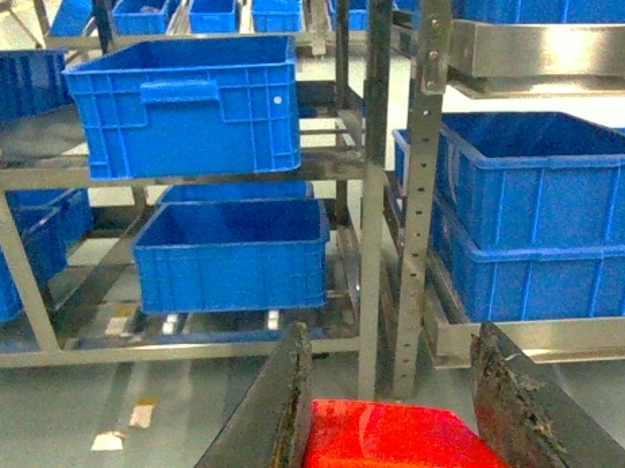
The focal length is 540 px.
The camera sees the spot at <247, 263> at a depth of 118.6 centimetres.
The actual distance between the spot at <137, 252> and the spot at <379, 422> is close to 114.8 centimetres.
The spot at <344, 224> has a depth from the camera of 169.5 centimetres.
